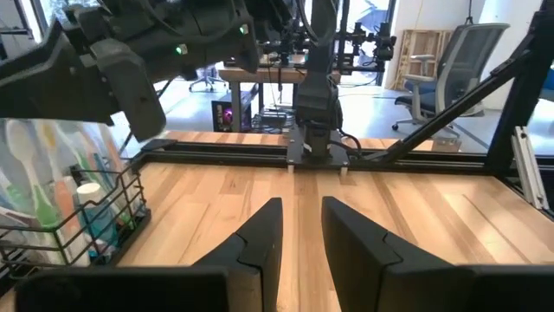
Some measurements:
Approach-axis distance from fingertips to the toothbrush at pixel <18, 135>, please. A rough figure will do.
About 13 cm along the axis.
Identify whether the toothbrush at pixel <18, 135> is left or right of the gripper in the image.
That's left.
